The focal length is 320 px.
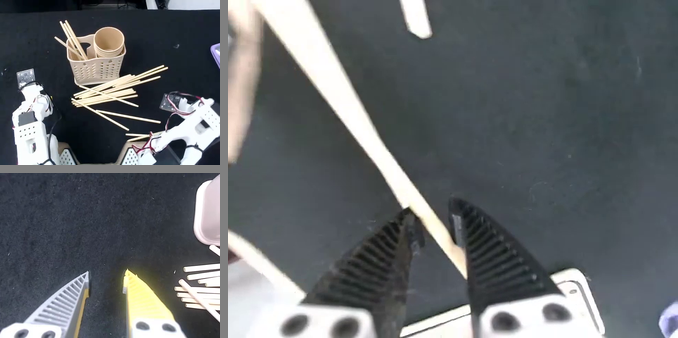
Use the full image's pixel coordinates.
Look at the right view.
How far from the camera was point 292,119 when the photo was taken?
14.3cm

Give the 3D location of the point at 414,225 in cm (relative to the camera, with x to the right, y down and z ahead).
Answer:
(-1.3, 2.2, 11.8)

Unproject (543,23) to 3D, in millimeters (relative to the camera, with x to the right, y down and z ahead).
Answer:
(39, -58, 132)

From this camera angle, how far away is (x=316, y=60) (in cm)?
13.1

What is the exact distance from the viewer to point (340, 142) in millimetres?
151

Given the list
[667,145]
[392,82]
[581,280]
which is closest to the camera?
[392,82]

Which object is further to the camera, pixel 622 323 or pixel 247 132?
pixel 622 323

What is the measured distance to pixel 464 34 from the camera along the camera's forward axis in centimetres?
13.1

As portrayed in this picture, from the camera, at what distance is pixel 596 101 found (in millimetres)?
152

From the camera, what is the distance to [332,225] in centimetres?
17.5

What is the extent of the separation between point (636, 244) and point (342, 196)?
181 millimetres

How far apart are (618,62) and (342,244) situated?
16.9 cm

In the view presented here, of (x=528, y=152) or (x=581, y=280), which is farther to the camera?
(x=581, y=280)

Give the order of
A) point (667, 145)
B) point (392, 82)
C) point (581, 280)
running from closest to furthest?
1. point (392, 82)
2. point (667, 145)
3. point (581, 280)

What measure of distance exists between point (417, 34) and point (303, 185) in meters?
0.092

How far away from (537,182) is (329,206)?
0.111m

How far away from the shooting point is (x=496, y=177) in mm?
169

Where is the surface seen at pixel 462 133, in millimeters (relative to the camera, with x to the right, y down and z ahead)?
(6, -15, 154)

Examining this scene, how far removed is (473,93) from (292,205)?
0.108 m

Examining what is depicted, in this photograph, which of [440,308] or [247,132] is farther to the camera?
[440,308]

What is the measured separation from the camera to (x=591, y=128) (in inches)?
6.29

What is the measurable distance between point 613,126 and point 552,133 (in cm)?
3.1

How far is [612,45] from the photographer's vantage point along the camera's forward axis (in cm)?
13.9
